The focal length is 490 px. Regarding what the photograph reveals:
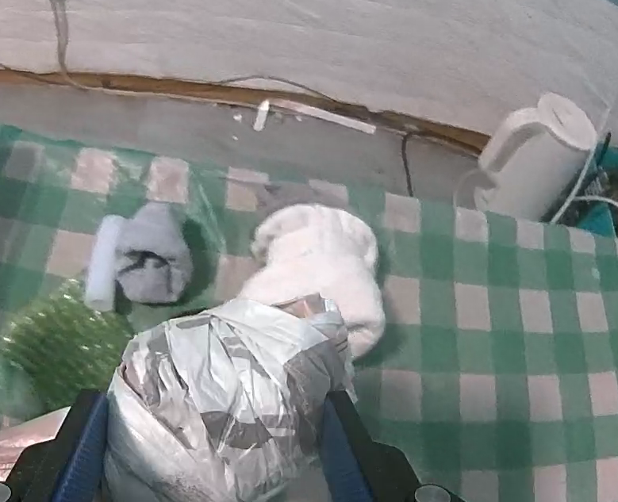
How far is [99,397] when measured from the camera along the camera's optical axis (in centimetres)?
10.2

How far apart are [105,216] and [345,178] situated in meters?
0.606

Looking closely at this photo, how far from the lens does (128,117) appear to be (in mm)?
869

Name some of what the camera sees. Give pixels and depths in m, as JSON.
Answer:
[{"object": "checked tablecloth", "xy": [511, 368], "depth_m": 0.338}, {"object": "white kettle", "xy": [535, 155], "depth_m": 0.728}]

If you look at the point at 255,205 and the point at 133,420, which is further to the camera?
the point at 255,205

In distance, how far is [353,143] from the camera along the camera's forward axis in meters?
0.922

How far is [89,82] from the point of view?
0.887 metres

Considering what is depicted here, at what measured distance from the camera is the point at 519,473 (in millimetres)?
298

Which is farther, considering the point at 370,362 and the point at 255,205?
the point at 255,205

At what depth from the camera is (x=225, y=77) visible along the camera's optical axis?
888 mm

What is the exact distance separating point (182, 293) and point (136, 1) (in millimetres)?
677

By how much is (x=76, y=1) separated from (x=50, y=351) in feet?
2.445

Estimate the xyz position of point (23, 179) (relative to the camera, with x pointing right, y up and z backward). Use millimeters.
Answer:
(-212, 57, -321)

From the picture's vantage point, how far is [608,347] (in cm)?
34.9

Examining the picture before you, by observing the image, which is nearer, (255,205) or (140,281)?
(140,281)

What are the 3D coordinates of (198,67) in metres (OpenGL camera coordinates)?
(-0.198, 0.352, -0.872)

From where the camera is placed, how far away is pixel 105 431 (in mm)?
103
